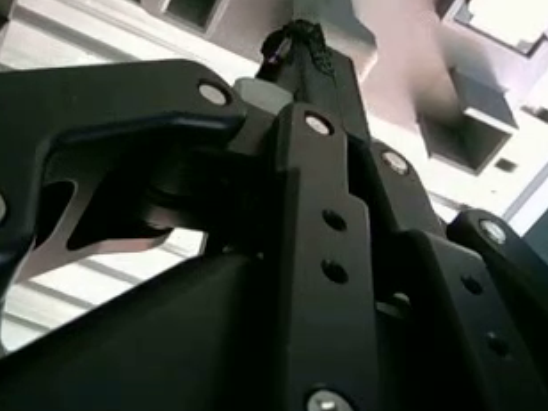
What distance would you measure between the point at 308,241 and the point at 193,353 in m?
0.022

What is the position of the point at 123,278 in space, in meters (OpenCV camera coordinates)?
(-0.105, 0.050, 0.499)

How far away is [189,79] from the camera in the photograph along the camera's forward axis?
11.7 cm

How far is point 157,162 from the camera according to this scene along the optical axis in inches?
4.44

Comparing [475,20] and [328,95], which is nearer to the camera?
[328,95]

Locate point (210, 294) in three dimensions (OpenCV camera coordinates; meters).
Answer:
(-0.008, 0.010, 0.085)

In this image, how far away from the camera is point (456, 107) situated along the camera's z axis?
1.322 ft

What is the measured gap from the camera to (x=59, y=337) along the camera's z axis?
71mm

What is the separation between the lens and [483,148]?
38.2 centimetres

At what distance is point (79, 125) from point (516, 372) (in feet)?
0.207

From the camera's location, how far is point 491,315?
0.310ft

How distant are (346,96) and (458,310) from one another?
74 millimetres

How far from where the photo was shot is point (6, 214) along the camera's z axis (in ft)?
0.250

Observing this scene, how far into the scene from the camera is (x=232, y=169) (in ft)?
0.393

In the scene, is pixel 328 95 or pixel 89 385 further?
pixel 328 95

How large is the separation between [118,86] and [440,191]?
36.4 centimetres

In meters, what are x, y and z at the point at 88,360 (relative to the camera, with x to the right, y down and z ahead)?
(-0.018, 0.015, 0.070)

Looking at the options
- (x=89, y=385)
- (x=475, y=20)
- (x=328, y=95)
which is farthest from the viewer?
(x=475, y=20)

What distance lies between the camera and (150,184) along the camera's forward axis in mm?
115

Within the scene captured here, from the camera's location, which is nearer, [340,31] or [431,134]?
[340,31]

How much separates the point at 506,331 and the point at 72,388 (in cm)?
5.5

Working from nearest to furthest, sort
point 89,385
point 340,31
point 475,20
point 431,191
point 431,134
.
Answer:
point 89,385
point 340,31
point 475,20
point 431,134
point 431,191
